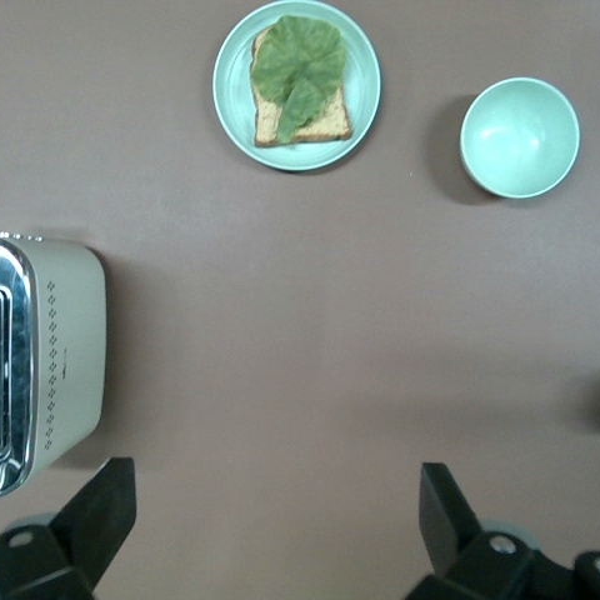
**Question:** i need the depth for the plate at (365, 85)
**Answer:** Roughly 58.5 centimeters.

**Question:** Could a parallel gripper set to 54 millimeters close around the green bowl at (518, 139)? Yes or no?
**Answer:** No.

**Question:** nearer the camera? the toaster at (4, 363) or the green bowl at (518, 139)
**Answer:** The toaster is closest.

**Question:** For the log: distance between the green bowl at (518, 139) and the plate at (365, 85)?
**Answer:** 19.8 centimeters

